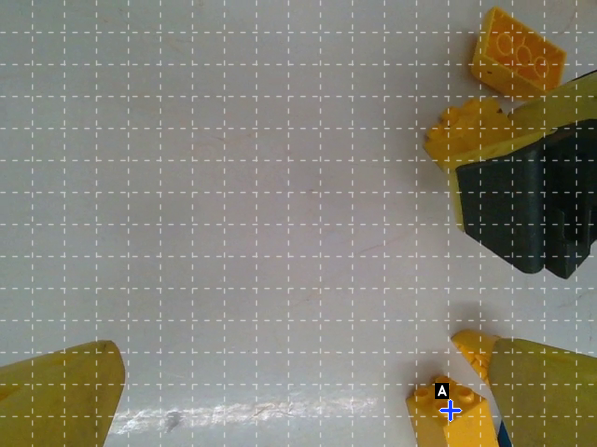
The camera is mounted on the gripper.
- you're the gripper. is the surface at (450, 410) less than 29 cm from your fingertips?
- yes
